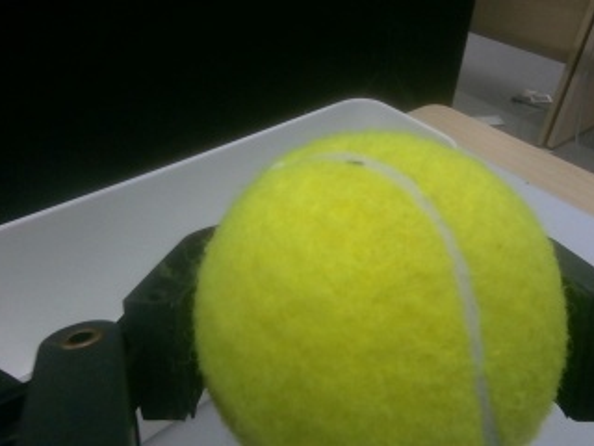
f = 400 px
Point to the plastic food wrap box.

not in frame

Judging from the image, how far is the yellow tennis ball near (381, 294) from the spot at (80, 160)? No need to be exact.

1.29 m

